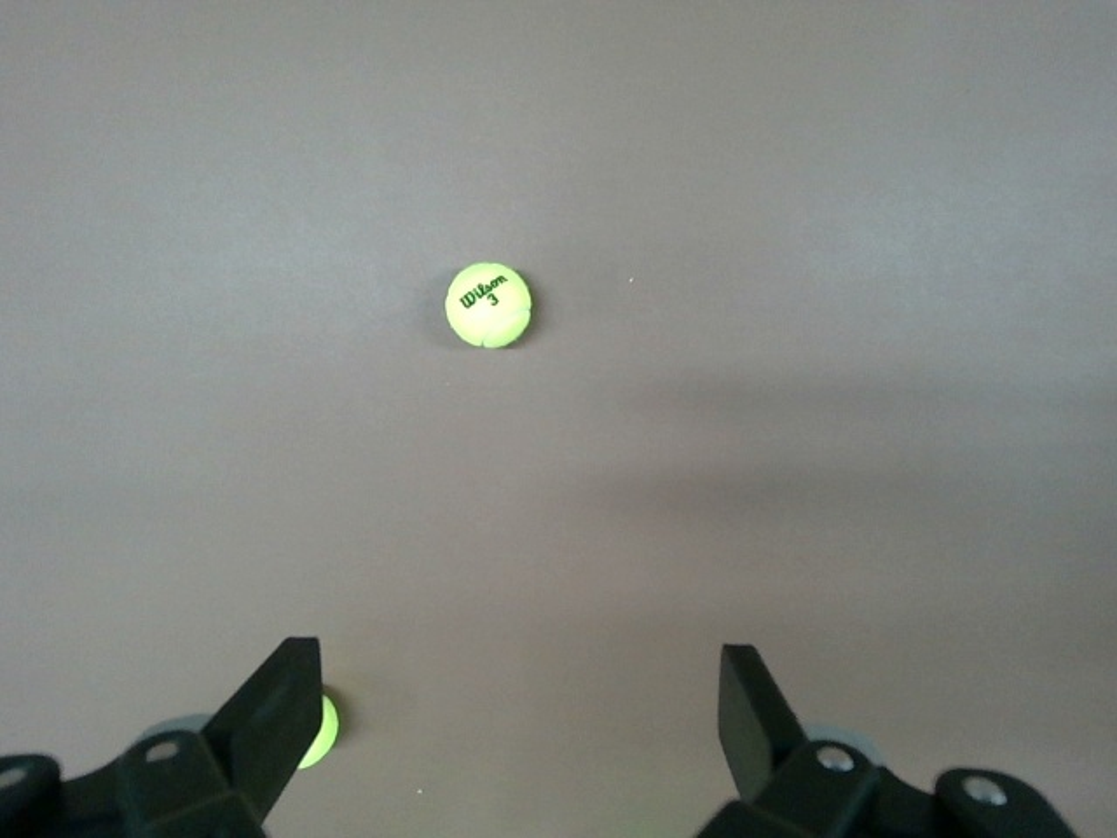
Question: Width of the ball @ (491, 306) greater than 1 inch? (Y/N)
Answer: Y

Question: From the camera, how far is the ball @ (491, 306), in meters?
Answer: It's about 0.525 meters away.

